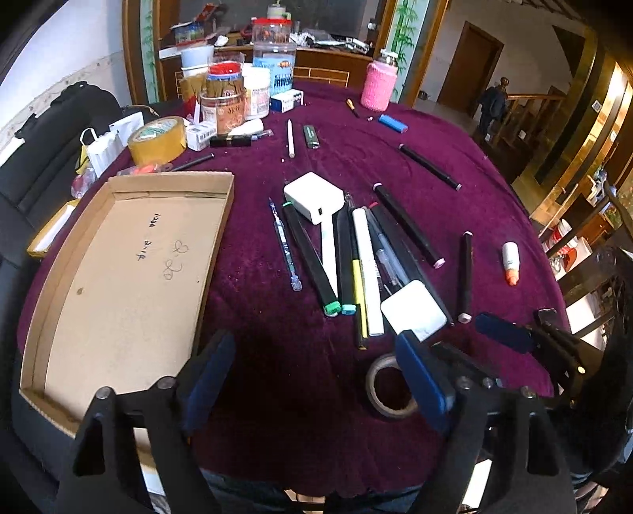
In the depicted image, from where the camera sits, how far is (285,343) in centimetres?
20.0

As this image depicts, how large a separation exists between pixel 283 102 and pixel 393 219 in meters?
0.367

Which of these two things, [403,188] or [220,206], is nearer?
[220,206]

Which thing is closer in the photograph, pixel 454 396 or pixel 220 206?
pixel 454 396

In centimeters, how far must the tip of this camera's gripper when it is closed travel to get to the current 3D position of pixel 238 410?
10.4

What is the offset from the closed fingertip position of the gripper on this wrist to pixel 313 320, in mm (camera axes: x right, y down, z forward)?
(-1, 15, 85)

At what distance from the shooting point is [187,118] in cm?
38.6

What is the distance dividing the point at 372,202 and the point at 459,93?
5230mm

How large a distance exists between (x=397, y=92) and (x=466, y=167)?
42.13 inches

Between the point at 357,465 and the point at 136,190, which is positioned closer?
the point at 357,465

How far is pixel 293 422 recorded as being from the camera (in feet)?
0.533

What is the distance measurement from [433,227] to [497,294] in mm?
134

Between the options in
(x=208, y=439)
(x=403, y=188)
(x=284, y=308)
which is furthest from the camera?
(x=403, y=188)

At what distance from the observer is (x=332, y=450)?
0.152 meters

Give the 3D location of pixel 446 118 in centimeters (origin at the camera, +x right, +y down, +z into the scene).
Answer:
(218.8, -244.3, 305.3)

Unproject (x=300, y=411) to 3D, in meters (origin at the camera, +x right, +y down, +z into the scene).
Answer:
(-0.011, 0.116, 0.169)

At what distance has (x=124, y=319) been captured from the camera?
0.578ft

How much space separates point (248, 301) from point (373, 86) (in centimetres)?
61.4

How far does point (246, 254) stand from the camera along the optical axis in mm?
246

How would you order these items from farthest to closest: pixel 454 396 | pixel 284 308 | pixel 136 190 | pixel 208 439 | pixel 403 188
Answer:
pixel 403 188 → pixel 136 190 → pixel 284 308 → pixel 208 439 → pixel 454 396

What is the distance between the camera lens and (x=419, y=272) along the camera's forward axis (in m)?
0.247

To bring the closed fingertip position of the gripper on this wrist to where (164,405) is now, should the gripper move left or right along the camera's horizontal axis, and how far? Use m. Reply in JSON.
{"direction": "left", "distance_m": 0.050}

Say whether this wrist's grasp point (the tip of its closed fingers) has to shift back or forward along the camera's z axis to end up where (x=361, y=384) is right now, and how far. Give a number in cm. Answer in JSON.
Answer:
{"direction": "forward", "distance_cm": 5.8}

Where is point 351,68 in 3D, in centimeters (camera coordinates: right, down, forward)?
(18.8, -101.5, 93.8)

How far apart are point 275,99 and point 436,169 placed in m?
0.367

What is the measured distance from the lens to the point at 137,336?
17.2 cm

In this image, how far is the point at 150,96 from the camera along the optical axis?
1067mm
